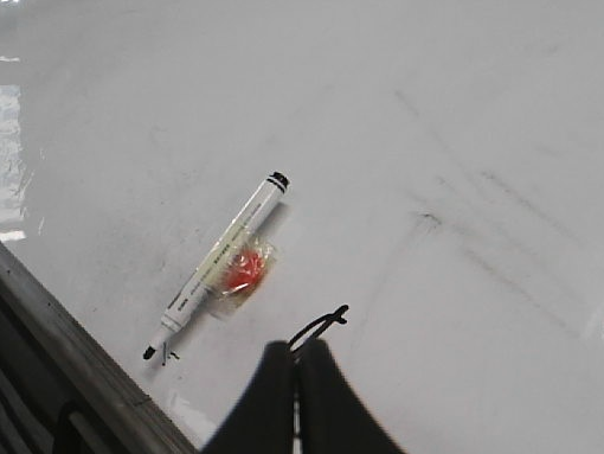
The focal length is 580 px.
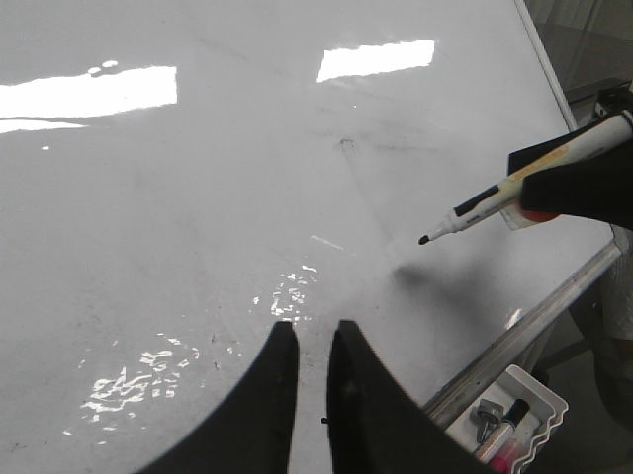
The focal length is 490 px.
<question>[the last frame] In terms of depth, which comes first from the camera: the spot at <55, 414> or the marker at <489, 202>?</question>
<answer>spot at <55, 414></answer>
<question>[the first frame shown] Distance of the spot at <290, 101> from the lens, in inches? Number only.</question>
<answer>18</answer>
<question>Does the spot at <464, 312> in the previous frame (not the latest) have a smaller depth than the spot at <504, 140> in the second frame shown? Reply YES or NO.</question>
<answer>YES</answer>
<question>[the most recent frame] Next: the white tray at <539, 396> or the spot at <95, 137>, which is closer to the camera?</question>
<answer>spot at <95, 137></answer>
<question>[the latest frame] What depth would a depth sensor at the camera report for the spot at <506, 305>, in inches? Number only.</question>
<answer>16</answer>
